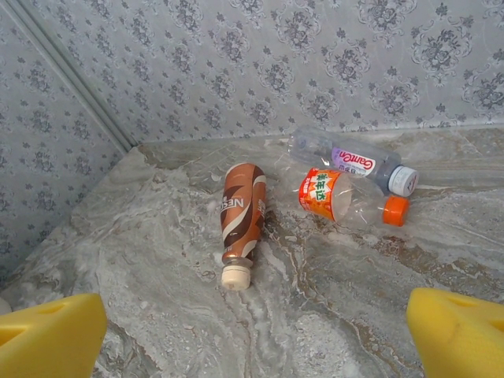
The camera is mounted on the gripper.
Prompt: Which side of the purple-and-white label @ [347, 161] do I nudge, left or right, so it ends up closer to the middle of the image?
Response: right

Prompt: Facing the same way as the lens, would the purple-and-white label @ [347, 161] be off to your right or left?
Response: right

